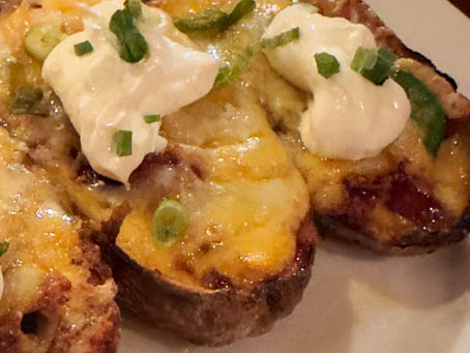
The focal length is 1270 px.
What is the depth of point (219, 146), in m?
0.344
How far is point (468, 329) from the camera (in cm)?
33.6
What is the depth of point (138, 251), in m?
0.328
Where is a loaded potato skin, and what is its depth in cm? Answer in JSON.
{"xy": [192, 171], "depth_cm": 33.7}
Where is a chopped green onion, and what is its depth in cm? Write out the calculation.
Position in the image: (422, 109)
Edge pixels: (403, 68), (439, 148)
Span in pixels = sqrt((439 - 403)**2 + (148 - 68)**2) = 88 px
Real span ~ 2.4 cm
Depth = focal length * real span / span in pixels = 1270 * 2.4 / 88 = 34.6 cm
